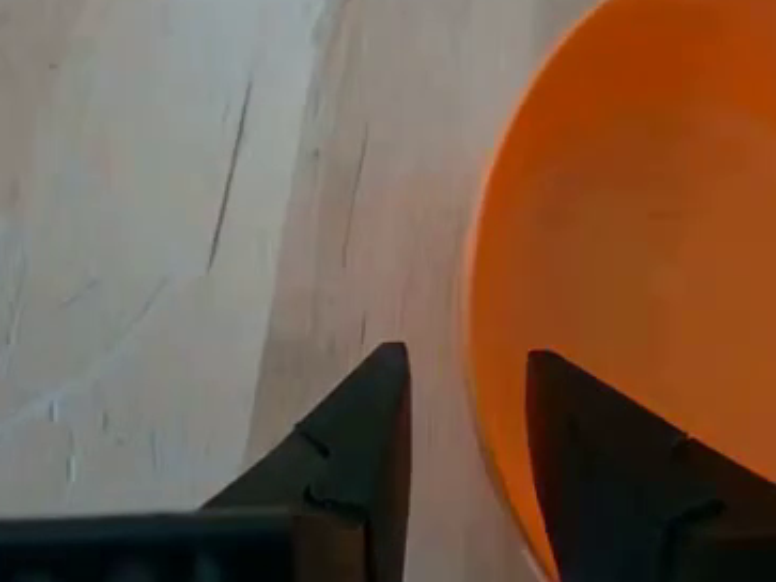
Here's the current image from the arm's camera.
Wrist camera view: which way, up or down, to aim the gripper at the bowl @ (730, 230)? up
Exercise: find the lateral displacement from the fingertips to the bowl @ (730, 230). right by 5.4 centimetres
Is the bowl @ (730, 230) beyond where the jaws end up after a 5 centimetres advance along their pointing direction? nope
